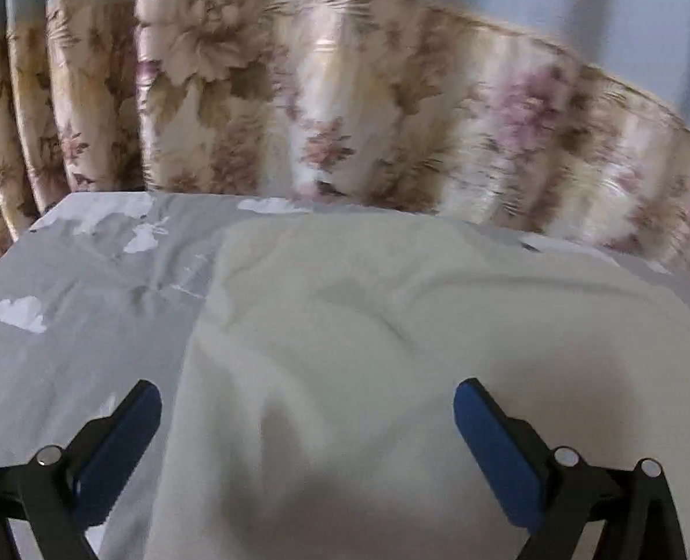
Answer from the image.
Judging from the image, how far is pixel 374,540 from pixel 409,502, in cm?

1.9 cm

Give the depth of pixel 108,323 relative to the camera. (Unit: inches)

8.5 in

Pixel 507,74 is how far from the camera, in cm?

36.1 cm

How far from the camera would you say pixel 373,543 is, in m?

0.099 m

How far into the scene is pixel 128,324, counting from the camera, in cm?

22.0 cm

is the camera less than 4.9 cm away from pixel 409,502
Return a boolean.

false

